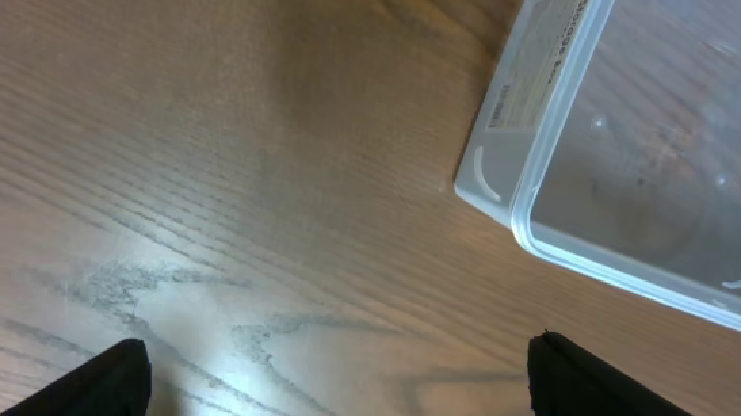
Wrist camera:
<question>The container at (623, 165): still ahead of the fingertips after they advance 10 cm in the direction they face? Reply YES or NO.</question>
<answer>YES</answer>
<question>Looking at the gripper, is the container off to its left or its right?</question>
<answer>Right</answer>
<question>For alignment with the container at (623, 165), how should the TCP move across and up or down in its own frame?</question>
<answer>19.2 cm right, then 4.3 cm down</answer>
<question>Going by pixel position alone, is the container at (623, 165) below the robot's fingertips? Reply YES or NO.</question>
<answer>NO</answer>
